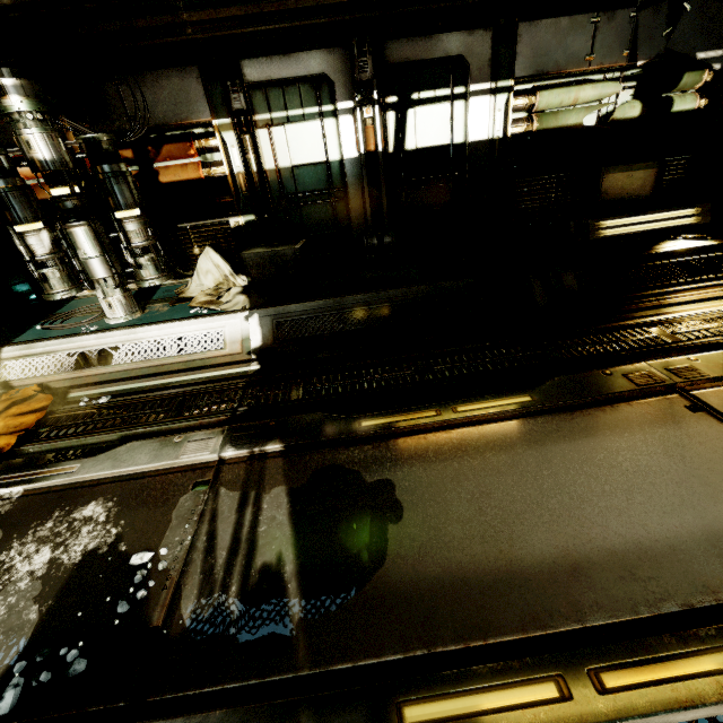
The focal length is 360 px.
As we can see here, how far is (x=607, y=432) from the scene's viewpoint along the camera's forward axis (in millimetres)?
2527

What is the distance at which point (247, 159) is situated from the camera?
201 inches

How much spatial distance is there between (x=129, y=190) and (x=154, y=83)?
185 centimetres

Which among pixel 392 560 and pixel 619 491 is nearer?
pixel 392 560

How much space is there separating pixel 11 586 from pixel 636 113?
327 inches

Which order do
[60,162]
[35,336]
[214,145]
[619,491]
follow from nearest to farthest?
[619,491] < [60,162] < [35,336] < [214,145]

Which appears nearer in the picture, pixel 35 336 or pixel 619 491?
pixel 619 491

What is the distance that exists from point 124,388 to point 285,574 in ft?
10.0

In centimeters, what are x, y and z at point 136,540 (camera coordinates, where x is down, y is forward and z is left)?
(110, 222, 138)

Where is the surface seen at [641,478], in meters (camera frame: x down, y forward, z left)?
(0.70, 2.17, -1.68)

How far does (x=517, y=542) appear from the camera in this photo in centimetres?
192

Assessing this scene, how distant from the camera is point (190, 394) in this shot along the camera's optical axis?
3559 millimetres

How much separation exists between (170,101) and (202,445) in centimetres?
457

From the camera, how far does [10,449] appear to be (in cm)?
313

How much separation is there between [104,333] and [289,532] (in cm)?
354

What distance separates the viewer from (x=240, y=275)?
5152 mm

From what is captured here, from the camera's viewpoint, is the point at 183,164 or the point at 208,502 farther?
the point at 183,164

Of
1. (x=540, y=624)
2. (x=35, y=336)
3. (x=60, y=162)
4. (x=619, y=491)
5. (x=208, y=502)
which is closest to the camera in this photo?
(x=540, y=624)

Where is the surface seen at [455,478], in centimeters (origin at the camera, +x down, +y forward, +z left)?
(76, 234, -61)

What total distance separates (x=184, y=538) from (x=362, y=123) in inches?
204

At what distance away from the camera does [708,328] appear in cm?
351

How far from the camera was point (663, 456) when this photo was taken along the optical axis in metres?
2.29

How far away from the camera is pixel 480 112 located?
5.04 m
